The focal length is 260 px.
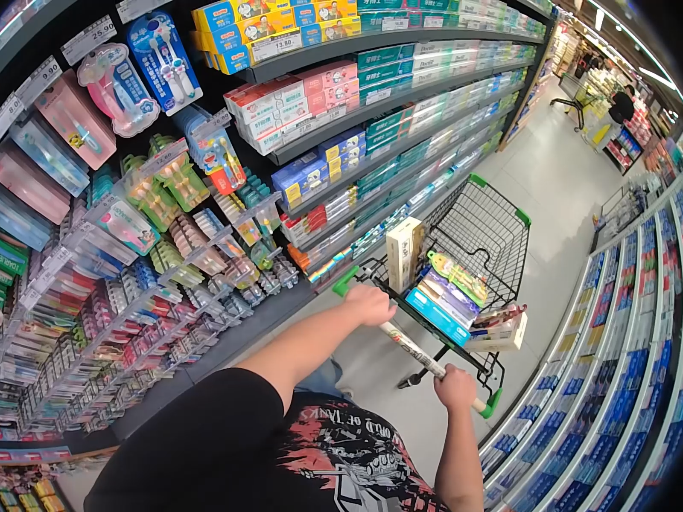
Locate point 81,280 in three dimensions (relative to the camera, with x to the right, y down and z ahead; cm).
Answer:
(-78.9, 6.5, 50.3)

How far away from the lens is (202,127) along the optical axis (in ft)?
1.249

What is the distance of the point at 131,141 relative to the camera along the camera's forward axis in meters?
0.373

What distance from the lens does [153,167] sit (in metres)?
0.360

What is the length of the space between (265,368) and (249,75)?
0.478m

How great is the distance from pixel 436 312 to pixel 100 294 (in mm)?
1037

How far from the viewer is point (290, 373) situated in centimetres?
30.7

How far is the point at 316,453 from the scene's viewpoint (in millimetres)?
220

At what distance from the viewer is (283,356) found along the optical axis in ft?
0.996

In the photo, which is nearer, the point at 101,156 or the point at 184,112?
the point at 101,156

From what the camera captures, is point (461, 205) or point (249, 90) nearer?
point (249, 90)

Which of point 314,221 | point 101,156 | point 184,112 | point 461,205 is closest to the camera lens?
point 101,156

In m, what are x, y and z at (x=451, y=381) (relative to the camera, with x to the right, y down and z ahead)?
(0.250, 0.273, 0.498)

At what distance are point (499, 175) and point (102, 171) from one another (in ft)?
7.991

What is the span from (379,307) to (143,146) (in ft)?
2.094

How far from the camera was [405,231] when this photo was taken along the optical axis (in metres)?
0.708

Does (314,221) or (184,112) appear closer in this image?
(184,112)

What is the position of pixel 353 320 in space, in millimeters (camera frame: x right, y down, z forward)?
(23, 121, 482)

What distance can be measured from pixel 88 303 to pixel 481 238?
1.659 m

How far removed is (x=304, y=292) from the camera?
1377 millimetres

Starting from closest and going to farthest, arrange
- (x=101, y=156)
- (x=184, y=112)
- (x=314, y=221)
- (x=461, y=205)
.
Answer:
1. (x=101, y=156)
2. (x=184, y=112)
3. (x=314, y=221)
4. (x=461, y=205)

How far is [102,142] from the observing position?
28.8 centimetres

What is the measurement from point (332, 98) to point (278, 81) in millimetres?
143
